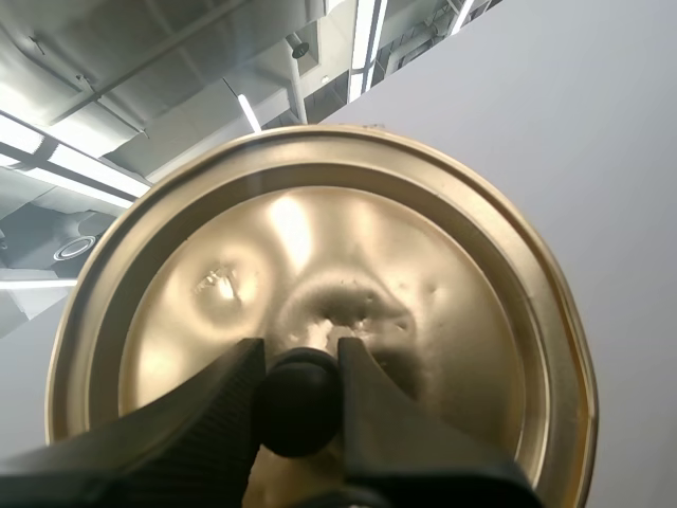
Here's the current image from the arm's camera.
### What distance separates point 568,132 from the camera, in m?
Approximately 0.441 m

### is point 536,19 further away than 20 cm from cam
Yes

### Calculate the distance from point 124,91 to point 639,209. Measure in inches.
Approximately 29.4 in

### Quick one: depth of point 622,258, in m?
Approximately 0.446 m

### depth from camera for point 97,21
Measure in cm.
Approximately 54.6 cm

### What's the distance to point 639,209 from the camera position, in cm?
Approximately 44.5 cm

